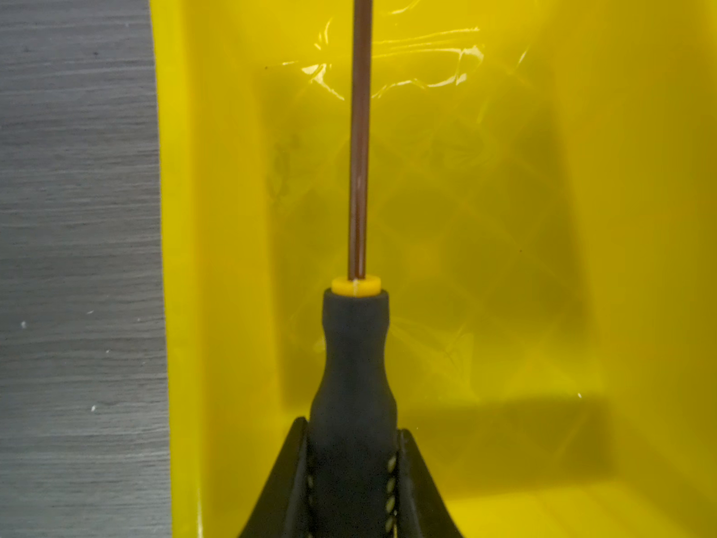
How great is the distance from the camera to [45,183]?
0.579 ft

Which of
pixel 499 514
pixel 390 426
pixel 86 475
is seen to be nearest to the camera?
pixel 390 426

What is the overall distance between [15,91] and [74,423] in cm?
18.2

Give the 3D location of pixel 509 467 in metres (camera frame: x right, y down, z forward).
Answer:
(0.071, 0.088, 0.139)

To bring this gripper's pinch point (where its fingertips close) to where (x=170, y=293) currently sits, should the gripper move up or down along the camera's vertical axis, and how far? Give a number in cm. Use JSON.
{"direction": "up", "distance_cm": 4.5}

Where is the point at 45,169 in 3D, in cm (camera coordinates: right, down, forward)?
(-17.9, -5.3, 17.7)

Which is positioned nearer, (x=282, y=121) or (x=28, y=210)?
(x=282, y=121)

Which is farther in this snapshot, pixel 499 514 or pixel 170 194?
pixel 499 514

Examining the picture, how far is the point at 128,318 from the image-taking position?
166mm

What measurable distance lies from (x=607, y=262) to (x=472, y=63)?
111 millimetres

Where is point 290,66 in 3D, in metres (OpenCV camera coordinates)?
(-0.034, -0.097, 0.155)

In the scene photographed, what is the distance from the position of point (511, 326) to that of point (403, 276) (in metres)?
0.057

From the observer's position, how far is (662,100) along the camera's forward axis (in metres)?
0.098

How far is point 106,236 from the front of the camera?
0.561 ft

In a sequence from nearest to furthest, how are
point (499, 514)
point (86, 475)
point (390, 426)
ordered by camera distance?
1. point (390, 426)
2. point (499, 514)
3. point (86, 475)

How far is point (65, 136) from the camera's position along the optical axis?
6.99 inches

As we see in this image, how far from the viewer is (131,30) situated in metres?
0.179

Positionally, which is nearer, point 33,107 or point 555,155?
point 555,155

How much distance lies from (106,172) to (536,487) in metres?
0.271

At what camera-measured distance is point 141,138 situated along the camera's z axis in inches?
6.83

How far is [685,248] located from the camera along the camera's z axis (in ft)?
0.313

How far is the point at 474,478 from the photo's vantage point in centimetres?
14.0

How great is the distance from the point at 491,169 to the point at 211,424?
152 mm

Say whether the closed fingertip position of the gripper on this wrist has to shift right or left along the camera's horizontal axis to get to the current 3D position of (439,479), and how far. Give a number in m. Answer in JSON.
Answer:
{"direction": "right", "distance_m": 0.036}

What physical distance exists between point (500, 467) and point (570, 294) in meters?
0.084

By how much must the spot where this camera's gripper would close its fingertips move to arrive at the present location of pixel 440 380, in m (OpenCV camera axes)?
(0.038, 0.000, 0.050)

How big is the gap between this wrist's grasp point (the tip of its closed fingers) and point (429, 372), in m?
0.060
